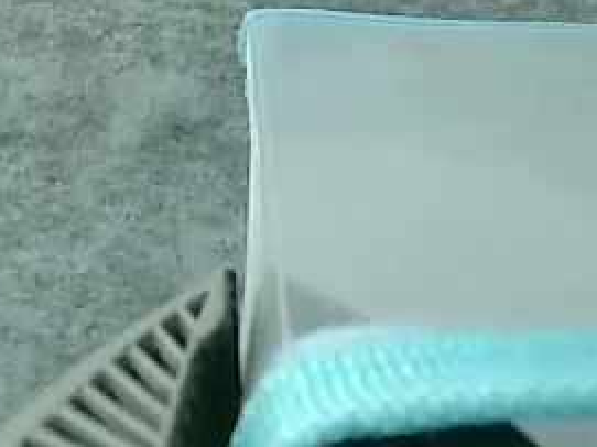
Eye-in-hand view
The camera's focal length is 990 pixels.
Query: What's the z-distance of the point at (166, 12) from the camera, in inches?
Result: Somewhere near 11.9 in.
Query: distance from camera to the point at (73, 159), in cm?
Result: Its depth is about 27.0 cm.
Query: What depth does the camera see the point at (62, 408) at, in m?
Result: About 0.104 m from the camera.
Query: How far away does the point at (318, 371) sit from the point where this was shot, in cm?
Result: Roughly 10.3 cm.
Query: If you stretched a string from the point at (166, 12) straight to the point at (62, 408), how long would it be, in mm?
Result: It's about 215 mm.
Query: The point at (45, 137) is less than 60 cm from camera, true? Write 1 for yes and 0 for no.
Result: 1
